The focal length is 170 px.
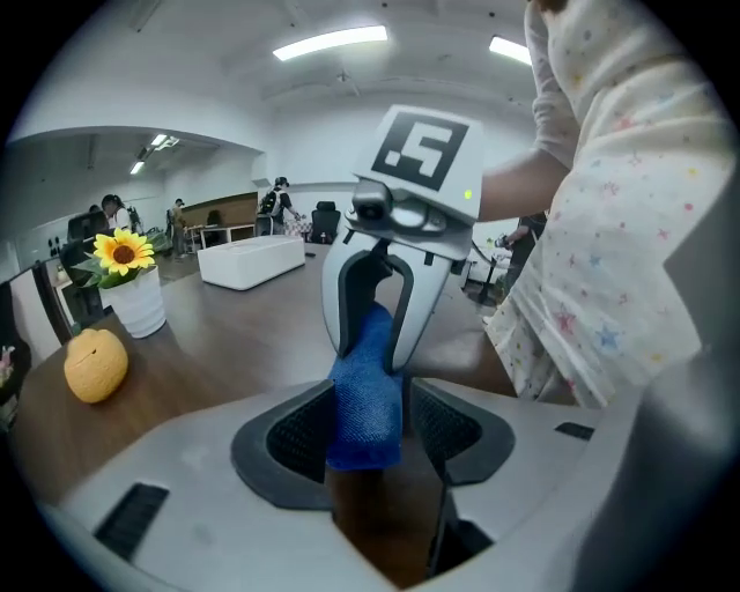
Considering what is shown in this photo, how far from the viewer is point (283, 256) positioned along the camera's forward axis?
17.59 inches

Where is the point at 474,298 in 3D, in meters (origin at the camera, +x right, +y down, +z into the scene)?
(1.474, 0.044, 2.350)

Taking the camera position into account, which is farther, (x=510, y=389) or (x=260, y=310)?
(x=260, y=310)

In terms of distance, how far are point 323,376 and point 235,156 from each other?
465.2 centimetres

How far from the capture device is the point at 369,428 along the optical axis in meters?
0.081

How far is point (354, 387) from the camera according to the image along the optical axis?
102mm

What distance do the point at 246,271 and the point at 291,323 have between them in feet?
0.652

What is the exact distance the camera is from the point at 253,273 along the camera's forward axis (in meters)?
0.355

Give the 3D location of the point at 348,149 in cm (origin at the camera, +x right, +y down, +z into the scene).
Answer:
(-40.1, -233.3, 228.9)

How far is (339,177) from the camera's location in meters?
2.512

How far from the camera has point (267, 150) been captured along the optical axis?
7.605ft

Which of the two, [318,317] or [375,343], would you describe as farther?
[318,317]

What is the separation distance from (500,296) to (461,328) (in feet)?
9.054

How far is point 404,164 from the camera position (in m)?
0.095

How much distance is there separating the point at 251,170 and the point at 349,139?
2040 millimetres

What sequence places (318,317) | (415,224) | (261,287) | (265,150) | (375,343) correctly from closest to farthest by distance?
(415,224) → (375,343) → (318,317) → (261,287) → (265,150)

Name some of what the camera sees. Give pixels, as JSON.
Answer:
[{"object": "small yellow fruit", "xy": [95, 363]}, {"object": "white pot", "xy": [135, 302]}]

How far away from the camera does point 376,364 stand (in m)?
0.124
